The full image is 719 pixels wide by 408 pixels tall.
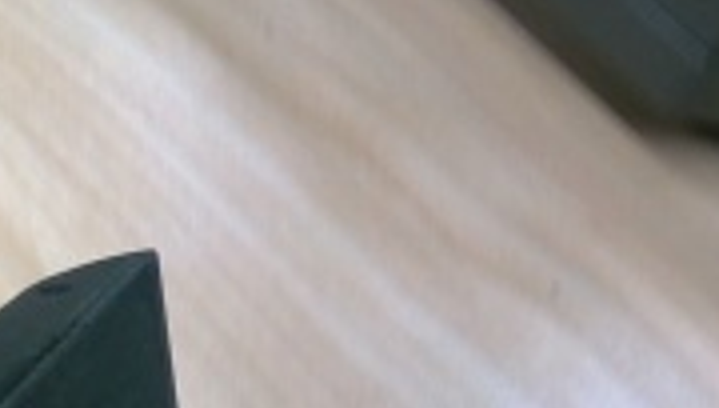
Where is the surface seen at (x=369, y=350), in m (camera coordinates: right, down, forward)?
(0.003, 0.030, 0.178)

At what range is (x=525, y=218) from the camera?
0.199 m

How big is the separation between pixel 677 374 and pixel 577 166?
0.183ft

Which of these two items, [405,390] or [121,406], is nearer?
[121,406]

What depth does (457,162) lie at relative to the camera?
204 millimetres

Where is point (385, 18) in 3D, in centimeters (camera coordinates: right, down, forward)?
(0.8, -4.7, 22.3)

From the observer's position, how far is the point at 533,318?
0.613ft

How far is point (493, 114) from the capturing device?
213 millimetres

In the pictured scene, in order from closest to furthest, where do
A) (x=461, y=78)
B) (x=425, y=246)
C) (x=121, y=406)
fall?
(x=121, y=406) → (x=425, y=246) → (x=461, y=78)

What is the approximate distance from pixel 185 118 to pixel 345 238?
44 mm

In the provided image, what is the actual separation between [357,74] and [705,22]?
0.082 meters

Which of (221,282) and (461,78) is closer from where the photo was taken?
(221,282)

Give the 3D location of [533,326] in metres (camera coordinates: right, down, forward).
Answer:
(0.038, 0.027, 0.186)

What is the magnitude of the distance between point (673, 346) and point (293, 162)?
3.73 inches

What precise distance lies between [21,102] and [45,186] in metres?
0.021

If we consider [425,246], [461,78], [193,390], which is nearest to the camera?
[193,390]

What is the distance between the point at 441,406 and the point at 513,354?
20 mm

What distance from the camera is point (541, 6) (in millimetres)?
215

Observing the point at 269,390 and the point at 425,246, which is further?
the point at 425,246

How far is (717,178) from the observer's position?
0.702 ft

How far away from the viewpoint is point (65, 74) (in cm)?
20.0

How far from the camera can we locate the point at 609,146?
213 millimetres

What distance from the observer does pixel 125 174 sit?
0.190 m
